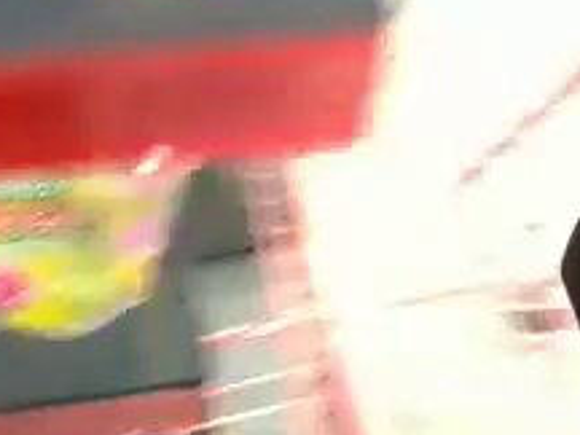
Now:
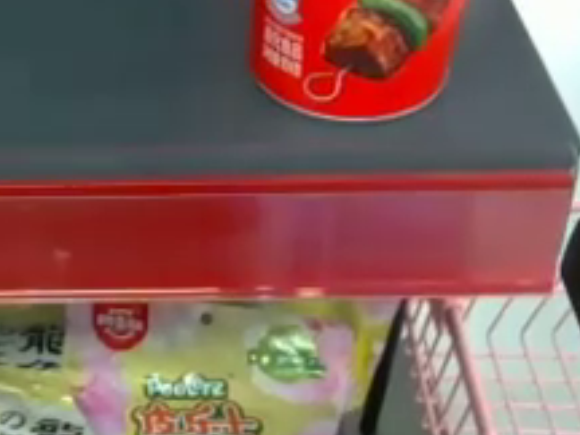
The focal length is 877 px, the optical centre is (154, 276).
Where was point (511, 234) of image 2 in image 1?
[325, 92]
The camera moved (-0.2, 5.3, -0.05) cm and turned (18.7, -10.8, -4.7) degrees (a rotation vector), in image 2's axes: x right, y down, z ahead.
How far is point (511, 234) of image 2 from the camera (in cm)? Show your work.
In image 1: (325, 92)
Lens distortion: small
With the camera's turn undone = (325, 92) rotated by (-18.7, 10.8, 4.7) degrees = (507, 402)
Disparity in y = 402 − 234 = 168 px
Pixels from centre = 402 − 276 = 126 px
Depth = (focal length × move down − pixels from centre × move ahead) / disparity = (877 × 5.3 − 126 × (-0.05)) / 168 = (4648.1 − (-6.3)) / 168 = 4654.4 / 168 = 27.7 cm
